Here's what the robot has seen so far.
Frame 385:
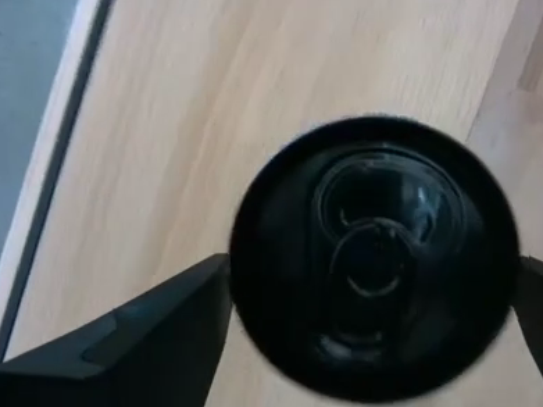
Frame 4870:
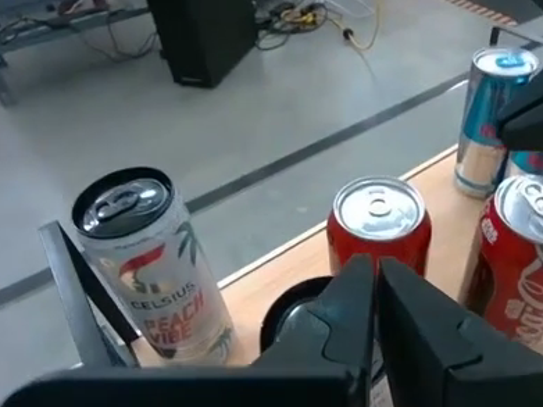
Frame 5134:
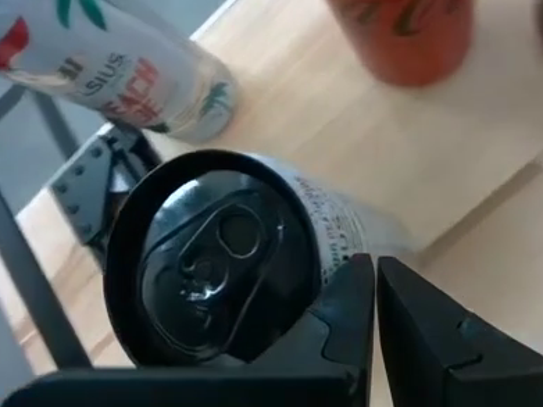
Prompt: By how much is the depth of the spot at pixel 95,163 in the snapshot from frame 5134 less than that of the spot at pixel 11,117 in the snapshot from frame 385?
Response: 82.9 cm

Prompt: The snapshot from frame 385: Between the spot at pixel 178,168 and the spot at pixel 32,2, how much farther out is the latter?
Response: 89.9 cm

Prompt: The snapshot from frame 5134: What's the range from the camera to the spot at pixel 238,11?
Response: 29.0 cm

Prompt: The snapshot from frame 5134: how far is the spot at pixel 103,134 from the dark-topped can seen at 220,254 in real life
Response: 26.6 cm

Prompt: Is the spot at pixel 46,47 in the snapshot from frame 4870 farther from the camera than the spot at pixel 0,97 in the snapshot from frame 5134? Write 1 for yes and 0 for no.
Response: 1

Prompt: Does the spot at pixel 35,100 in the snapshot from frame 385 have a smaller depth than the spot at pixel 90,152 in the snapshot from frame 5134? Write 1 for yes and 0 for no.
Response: 0

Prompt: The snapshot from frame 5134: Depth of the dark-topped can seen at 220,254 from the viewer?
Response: 12.9 cm

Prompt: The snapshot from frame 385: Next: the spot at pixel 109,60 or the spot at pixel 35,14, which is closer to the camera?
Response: the spot at pixel 109,60

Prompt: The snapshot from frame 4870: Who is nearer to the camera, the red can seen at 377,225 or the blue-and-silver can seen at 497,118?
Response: the blue-and-silver can

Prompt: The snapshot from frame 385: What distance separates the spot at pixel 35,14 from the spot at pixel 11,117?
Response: 25.4 cm

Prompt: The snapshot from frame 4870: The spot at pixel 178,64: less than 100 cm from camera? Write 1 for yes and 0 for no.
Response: 0

